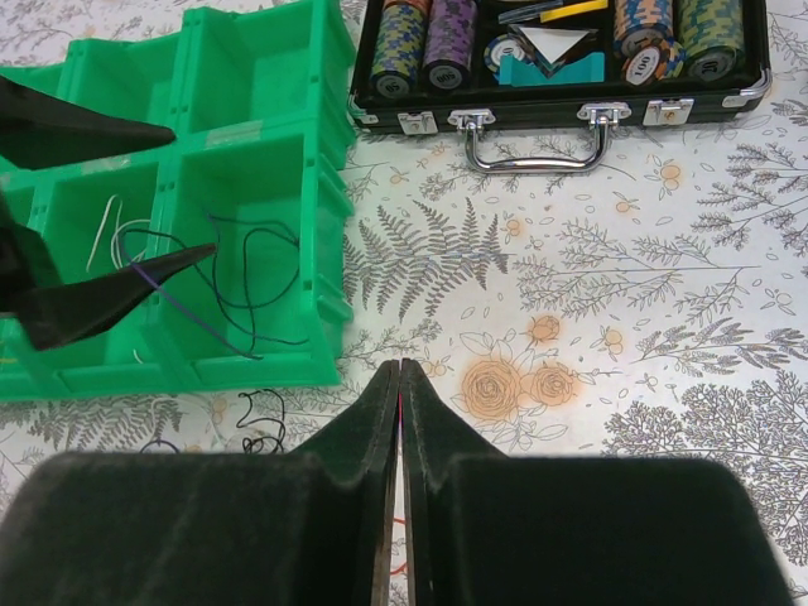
> how far is the hand from the green tray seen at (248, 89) at the finger tips
Tell me briefly.
Approximately 42.6 cm.
> How far is the black case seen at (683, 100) from where the fingertips are? Tell me briefly.
Around 30.7 cm to the black case.
